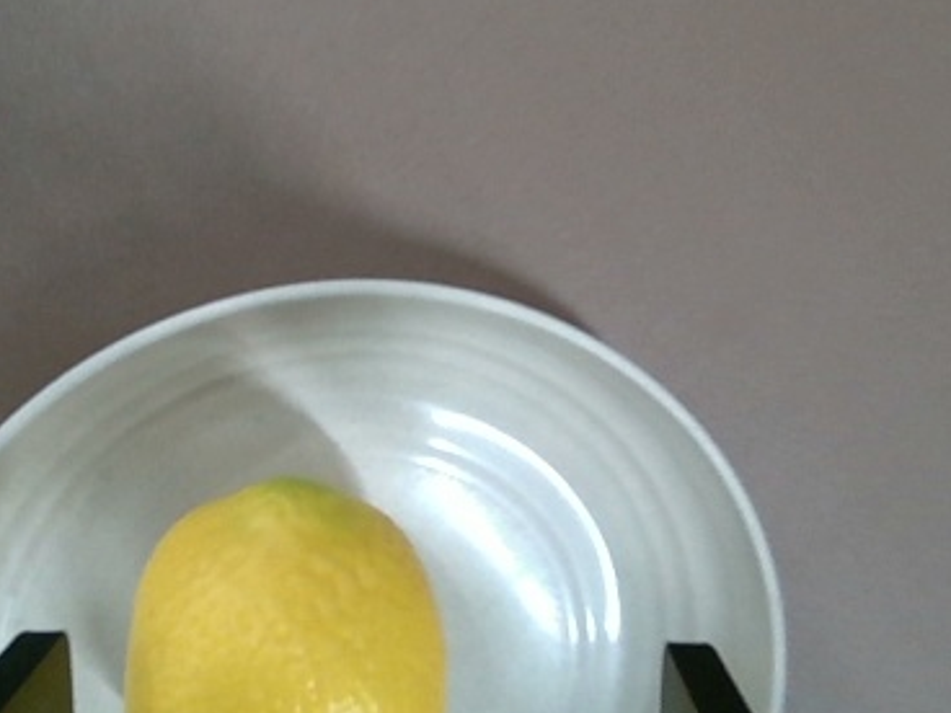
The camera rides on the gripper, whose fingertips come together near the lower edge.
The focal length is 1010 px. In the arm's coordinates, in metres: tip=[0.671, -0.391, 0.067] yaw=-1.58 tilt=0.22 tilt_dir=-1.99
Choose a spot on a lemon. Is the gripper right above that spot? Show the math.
Lemon: pixel (288, 647)
Where the gripper would land: (361, 658)
Error right in the image ≈ -0.013 m
Error up in the image ≈ 0.003 m
Image right, in the arm's axes = (cos(yaw), sin(yaw)) = (cos(-1.58), sin(-1.58)) = (-0.009, -1.000)
Image up, in the arm's axes = (-sin(yaw), cos(yaw)) = (1.000, -0.009)
Move = error right · image right + error up · image up = -0.013 · (-0.009, -1.000) + 0.003 · (1.000, -0.009) = (0.003, 0.013) m
Target = tip + move = (0.671, -0.391) + (0.003, 0.013) = (0.674, -0.378) m
Distance to move = √(0.003² + 0.013²) = 0.013 m
Lined up (within 0.02 m)? 0.013 < 0.02, so yes
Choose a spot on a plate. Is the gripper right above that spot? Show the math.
Plate: pixel (574, 517)
Where the gripper would land: (361, 658)
Error right in the image ≈ 0.056 m
Error up in the image ≈ 0.001 m
Image right, in the arm's axes = (cos(yaw), sin(yaw)) = (cos(-1.58), sin(-1.58)) = (-0.009, -1.000)
Image up, in the arm's axes = (-sin(yaw), cos(yaw)) = (1.000, -0.009)
Move = error right · image right + error up · image up = 0.056 · (-0.009, -1.000) + 0.001 · (1.000, -0.009) = (0.000, -0.056) m
Target = tip + move = (0.671, -0.391) + (0.000, -0.056) = (0.671, -0.447) m
Distance to move = √(0.000² + (-0.056)²) = 0.056 m
Lined up (within 0.02 m)? 0.056 ≥ 0.02, so no
